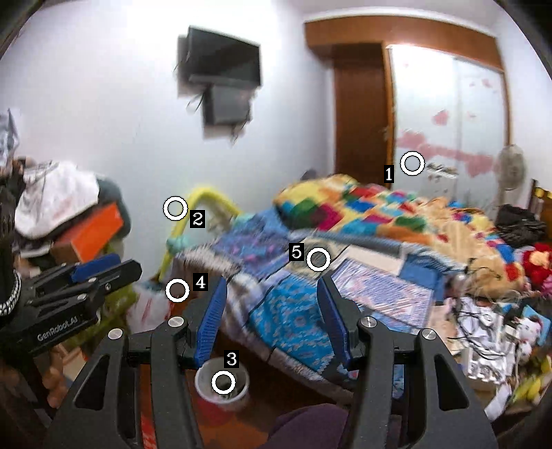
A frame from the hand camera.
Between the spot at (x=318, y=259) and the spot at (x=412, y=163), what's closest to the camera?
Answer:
The spot at (x=318, y=259).
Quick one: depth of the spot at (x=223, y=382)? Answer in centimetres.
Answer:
65.9 centimeters.
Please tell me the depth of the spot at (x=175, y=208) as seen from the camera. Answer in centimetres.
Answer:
125.6 centimeters.
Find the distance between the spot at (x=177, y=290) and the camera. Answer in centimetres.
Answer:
78.4 centimeters.
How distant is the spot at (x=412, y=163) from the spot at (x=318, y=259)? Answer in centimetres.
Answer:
194.8 centimeters.
